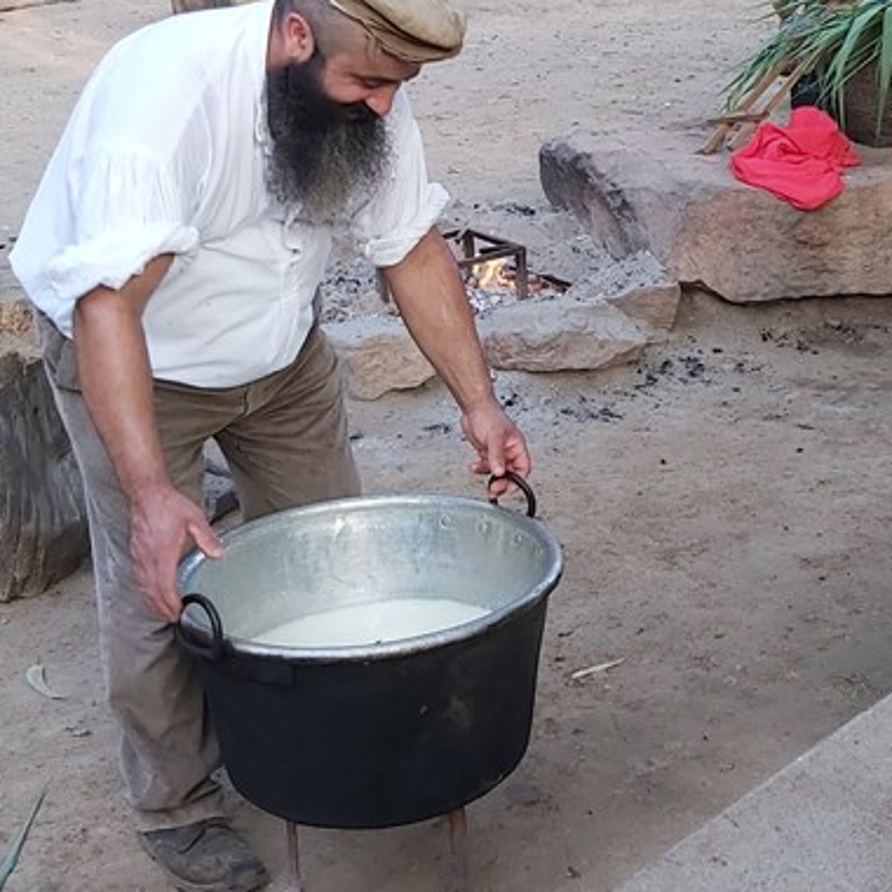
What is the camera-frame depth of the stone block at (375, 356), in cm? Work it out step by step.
Opposite edges: (365, 315), (393, 395)
Real span across the line of sight: about 22.7 cm
Apparent span = sqrt((393 - 365)^2 + (395 - 315)^2) = 85 px
Focal length: about 1690 px
Depth = focal length * real span / apparent span = 1690 * 22.7 / 85 = 451.3 cm
